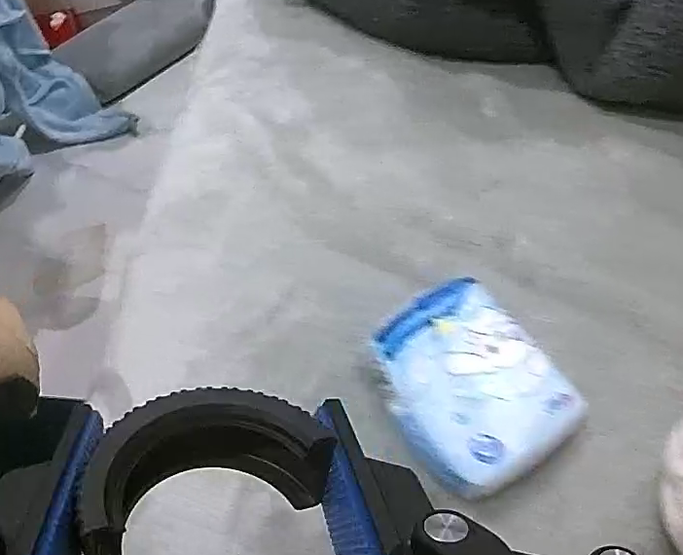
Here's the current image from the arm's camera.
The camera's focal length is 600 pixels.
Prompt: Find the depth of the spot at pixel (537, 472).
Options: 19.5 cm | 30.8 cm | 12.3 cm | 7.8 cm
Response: 19.5 cm

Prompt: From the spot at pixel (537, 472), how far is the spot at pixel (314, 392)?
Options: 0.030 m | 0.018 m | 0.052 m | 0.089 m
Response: 0.089 m

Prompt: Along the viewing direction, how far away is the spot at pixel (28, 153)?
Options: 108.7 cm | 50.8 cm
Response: 108.7 cm

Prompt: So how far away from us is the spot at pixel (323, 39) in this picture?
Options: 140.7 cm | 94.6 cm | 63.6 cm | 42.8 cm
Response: 42.8 cm

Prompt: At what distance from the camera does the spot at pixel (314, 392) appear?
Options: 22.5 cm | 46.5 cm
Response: 22.5 cm

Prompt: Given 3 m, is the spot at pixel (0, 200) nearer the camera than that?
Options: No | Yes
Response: Yes

